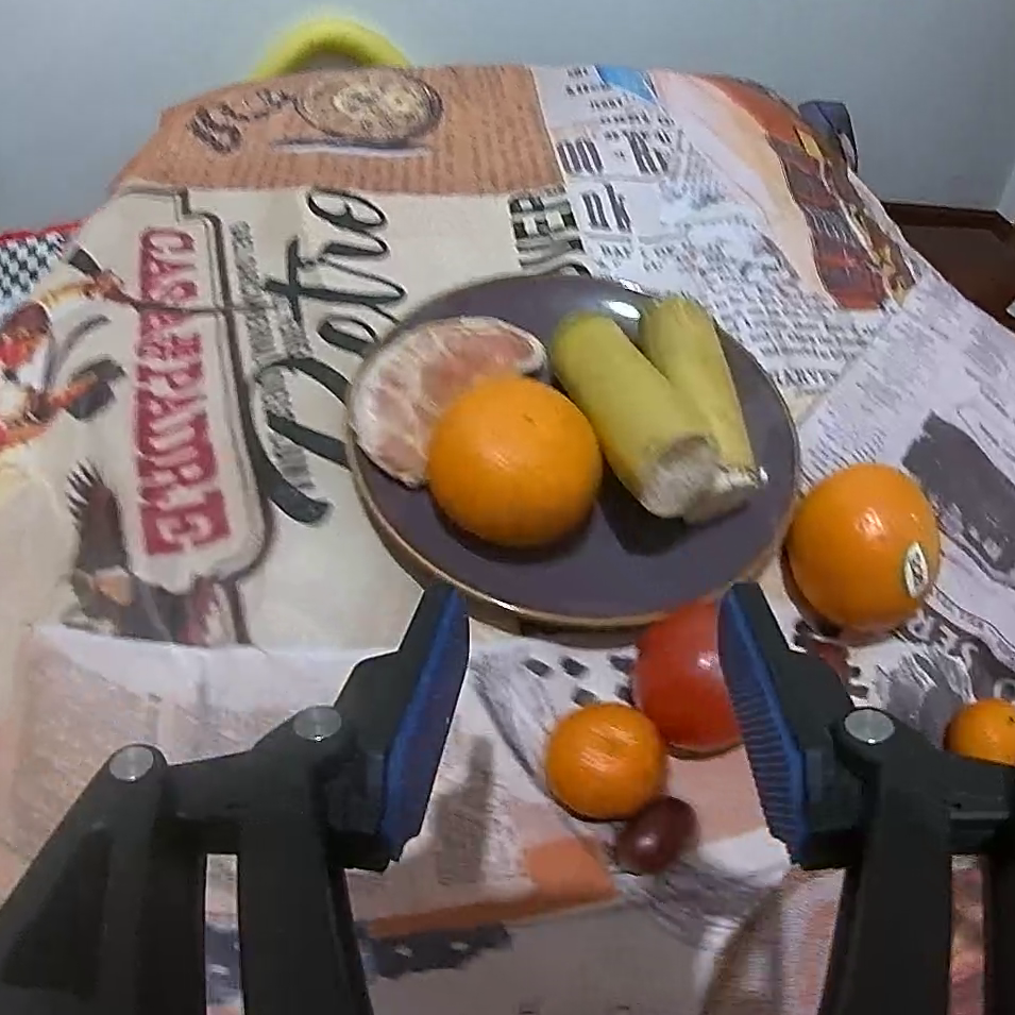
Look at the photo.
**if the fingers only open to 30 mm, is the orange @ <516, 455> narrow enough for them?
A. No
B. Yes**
A

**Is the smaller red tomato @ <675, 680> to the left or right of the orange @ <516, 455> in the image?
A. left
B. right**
B

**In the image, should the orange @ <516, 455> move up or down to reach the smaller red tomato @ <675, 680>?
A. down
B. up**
A

